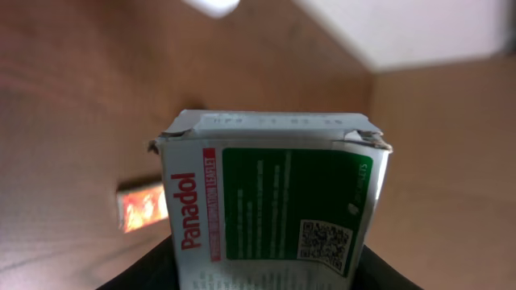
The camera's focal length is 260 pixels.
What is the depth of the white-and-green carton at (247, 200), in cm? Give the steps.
Physical span: about 5.0 cm
Endpoints: (167, 200), (377, 200)
Span in pixels = 377 - 167 = 210 px
Depth = focal length * physical span / span in pixels = 260 * 5.0 / 210 = 6.2 cm
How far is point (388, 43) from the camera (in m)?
0.77
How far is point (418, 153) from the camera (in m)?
0.87
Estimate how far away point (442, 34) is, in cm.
68.9
